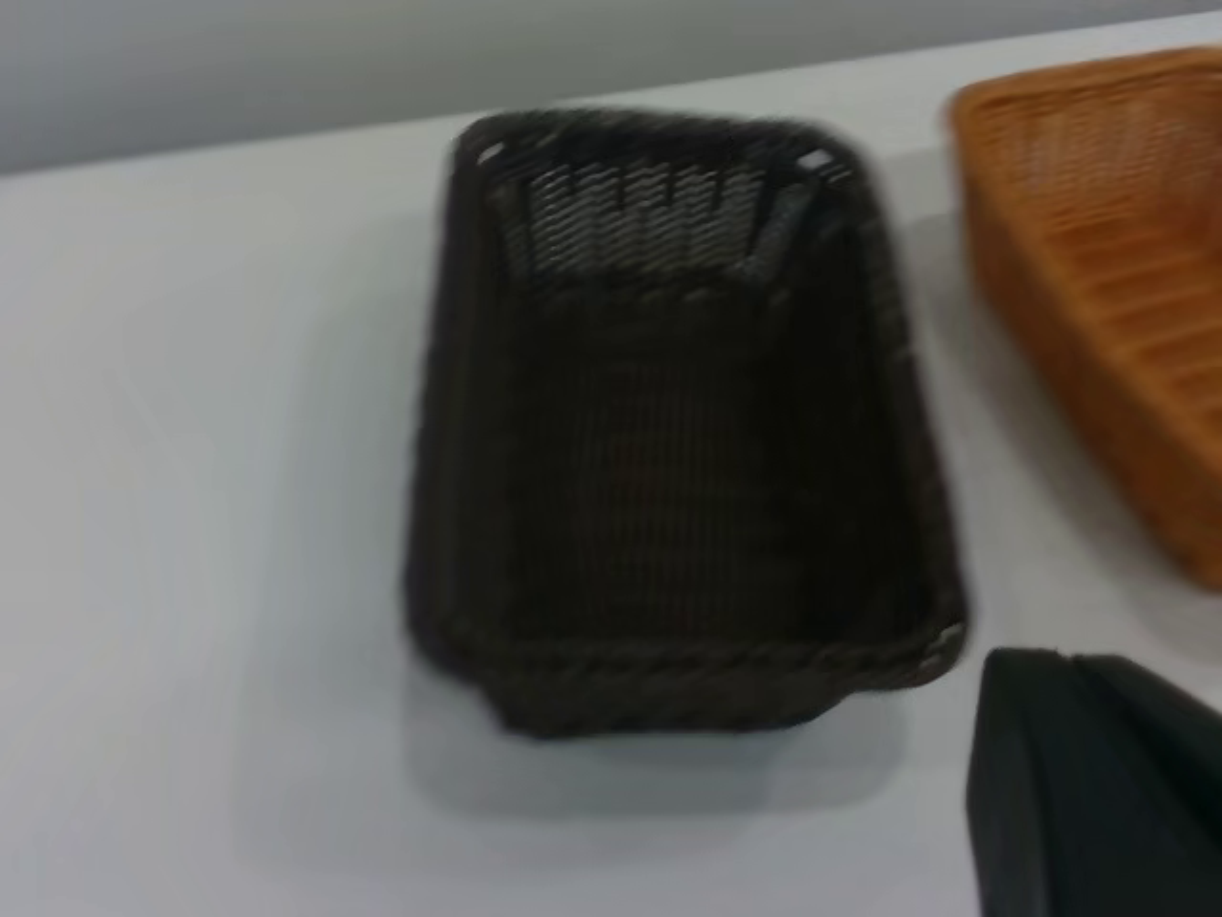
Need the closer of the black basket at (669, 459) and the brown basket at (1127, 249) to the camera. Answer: The black basket, by the look of it.
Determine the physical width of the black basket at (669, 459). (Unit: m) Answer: Looks like 0.202 m.
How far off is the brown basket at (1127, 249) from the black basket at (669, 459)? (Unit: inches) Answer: Roughly 12.4 in in a straight line.
